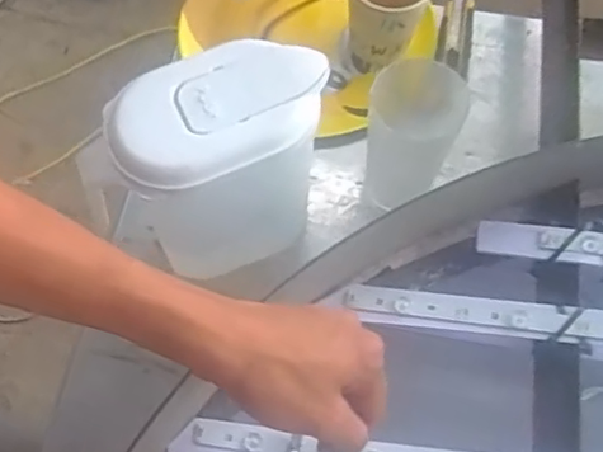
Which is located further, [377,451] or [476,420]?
[476,420]

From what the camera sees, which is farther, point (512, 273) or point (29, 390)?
point (29, 390)

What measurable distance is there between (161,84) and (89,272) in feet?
0.64

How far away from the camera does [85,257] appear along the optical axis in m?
0.33

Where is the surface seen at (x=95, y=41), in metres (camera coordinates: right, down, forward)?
(-0.496, -0.446, 1.770)

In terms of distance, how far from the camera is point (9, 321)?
1.41 metres

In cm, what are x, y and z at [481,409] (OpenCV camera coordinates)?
(13.5, 13.8, 56.6)

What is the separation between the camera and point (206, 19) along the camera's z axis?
74.1 cm

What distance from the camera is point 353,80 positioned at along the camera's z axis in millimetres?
703

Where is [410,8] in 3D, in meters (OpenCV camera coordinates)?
(0.093, -0.186, 0.641)

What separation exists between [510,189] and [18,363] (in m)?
1.10

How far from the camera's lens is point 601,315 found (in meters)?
0.50

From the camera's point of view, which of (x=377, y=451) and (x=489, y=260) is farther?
(x=489, y=260)

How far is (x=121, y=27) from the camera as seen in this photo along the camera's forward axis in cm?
181.9

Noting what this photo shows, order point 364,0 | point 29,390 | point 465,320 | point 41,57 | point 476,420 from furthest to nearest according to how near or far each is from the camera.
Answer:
point 41,57 > point 29,390 > point 364,0 > point 476,420 > point 465,320

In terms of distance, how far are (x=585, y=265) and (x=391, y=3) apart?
27.5cm

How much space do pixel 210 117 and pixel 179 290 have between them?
159mm

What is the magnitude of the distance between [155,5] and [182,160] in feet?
5.03

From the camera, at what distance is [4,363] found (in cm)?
136.8

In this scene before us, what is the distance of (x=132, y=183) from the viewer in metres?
0.47

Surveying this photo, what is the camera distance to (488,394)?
0.56m

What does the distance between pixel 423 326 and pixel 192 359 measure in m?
0.21

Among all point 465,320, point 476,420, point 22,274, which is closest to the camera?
point 22,274
